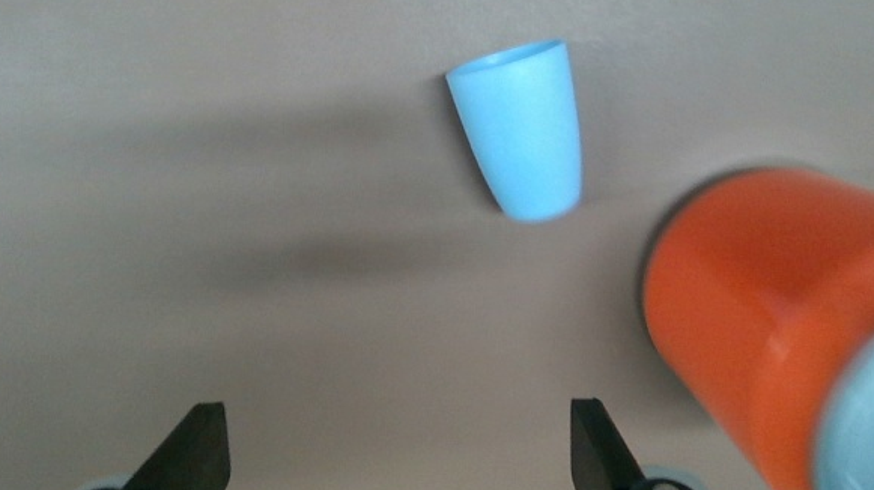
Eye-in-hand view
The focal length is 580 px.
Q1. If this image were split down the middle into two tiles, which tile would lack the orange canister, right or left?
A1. left

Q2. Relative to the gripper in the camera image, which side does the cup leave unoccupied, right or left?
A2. left

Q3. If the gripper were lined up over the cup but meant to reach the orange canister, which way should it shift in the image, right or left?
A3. right

